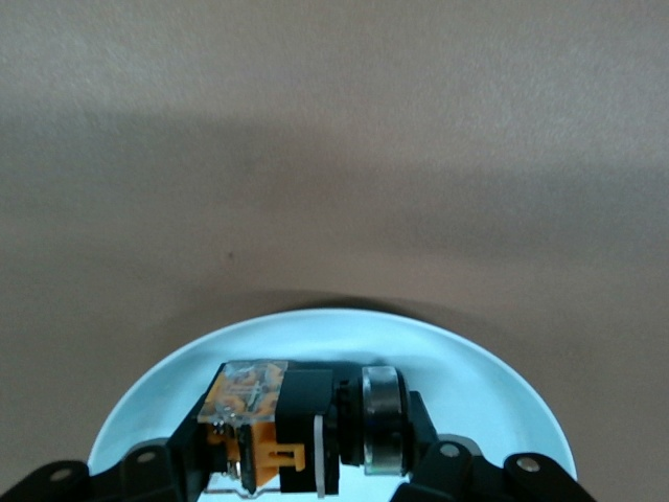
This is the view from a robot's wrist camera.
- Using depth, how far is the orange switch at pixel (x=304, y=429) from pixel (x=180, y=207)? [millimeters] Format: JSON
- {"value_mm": 82}
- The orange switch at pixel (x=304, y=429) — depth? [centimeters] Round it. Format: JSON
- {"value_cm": 12}
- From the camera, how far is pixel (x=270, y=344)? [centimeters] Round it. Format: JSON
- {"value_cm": 14}
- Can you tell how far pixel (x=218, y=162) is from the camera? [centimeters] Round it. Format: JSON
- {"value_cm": 13}
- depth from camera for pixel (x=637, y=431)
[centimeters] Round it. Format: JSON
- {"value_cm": 16}
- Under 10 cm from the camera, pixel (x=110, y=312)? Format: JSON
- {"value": false}
